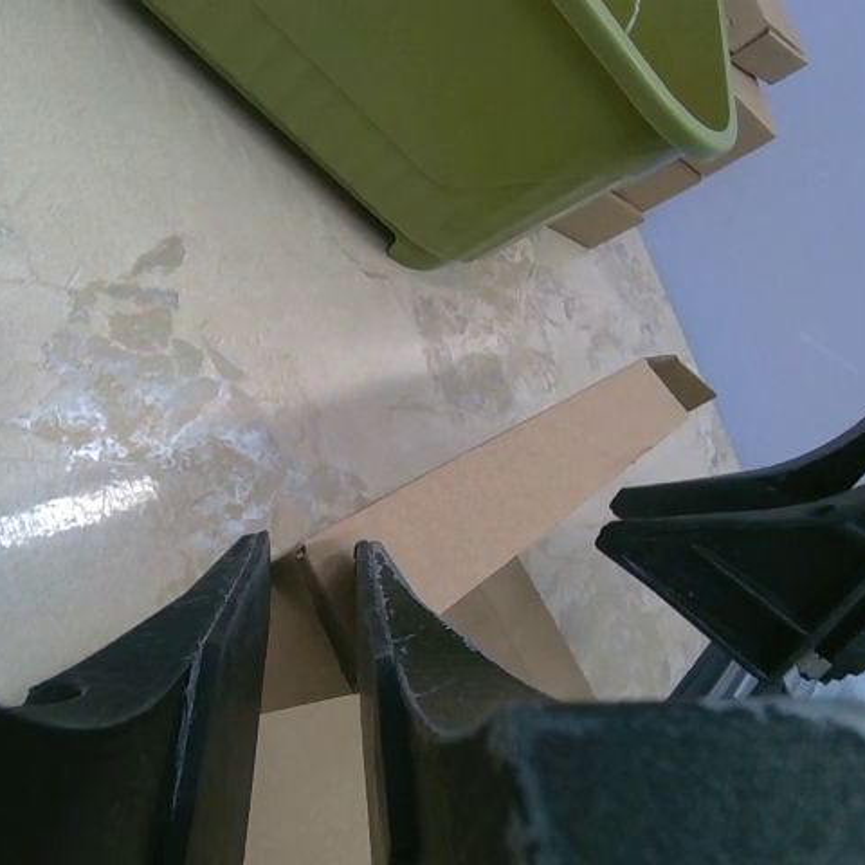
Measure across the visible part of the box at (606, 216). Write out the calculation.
Real size ≈ 5.3 cm
Edges: (566, 237), (630, 205)
Size in pixels = √((630 - 566)² + (237 - 205)²) = 72 px
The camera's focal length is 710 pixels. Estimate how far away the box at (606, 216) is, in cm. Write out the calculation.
Depth = focal length · real size / size in pixels = 710 · 5.3 / 72 = 52.3 cm
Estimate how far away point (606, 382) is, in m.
0.254
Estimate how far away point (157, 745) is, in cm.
6.3
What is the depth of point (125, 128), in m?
0.313
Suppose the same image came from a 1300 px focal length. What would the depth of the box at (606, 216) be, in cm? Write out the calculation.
Depth = focal length · real size / size in pixels = 1300 · 5.3 / 72 = 95.7 cm
